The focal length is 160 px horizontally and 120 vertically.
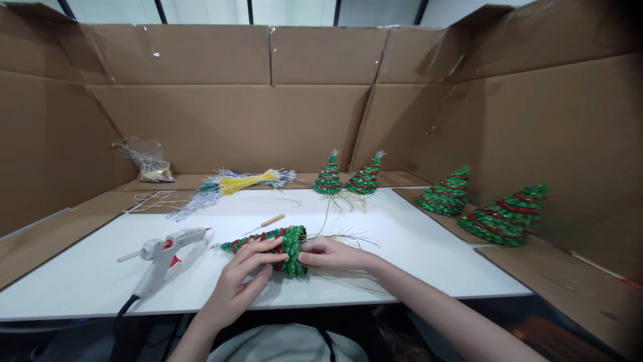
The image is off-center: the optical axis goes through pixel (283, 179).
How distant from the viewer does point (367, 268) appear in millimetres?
236

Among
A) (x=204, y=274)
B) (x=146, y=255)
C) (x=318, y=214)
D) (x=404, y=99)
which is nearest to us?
(x=146, y=255)

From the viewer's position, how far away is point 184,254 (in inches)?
12.48

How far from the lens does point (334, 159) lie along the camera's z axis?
1.664 ft

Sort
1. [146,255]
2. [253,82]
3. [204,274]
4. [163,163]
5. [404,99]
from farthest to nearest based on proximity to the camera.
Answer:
[163,163]
[404,99]
[253,82]
[204,274]
[146,255]

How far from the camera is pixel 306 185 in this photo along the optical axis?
603mm

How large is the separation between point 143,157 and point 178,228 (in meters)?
0.507

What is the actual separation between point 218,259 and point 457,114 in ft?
3.017

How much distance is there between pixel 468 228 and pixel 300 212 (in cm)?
39.6

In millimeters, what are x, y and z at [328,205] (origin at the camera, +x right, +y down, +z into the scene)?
(139, 105, 481)

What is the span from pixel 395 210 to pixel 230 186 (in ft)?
1.753

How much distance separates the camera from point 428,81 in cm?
53.8

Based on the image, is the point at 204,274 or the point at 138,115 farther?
the point at 138,115

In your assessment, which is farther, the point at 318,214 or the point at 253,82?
the point at 253,82

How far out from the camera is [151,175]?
0.616 metres

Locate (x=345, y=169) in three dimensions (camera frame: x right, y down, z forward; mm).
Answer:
(289, -64, 732)

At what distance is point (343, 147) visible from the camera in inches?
26.96

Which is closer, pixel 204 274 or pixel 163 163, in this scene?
pixel 204 274

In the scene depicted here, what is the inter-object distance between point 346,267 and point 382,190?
0.446m

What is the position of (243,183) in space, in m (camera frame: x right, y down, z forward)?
(-0.147, 0.018, 0.576)

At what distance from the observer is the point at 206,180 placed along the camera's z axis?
0.617m

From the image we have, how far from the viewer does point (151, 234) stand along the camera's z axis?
1.205 ft

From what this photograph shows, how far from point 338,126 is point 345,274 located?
24.45 inches
